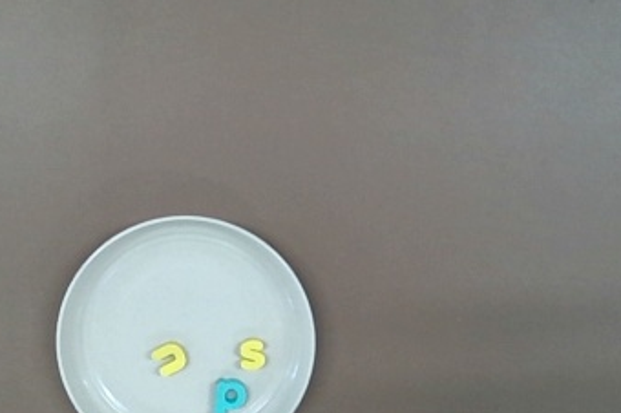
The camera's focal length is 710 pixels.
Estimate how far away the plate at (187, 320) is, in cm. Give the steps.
True span ≈ 19.8 cm
Opposite edges: (57, 341), (315, 341)
Span in the image = 315 - 57 = 258 px
Depth = focal length · true span / span in the image = 710 · 19.8 / 258 = 54.5 cm
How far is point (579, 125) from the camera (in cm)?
54.4
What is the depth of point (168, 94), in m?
0.540
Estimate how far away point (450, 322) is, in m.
0.562
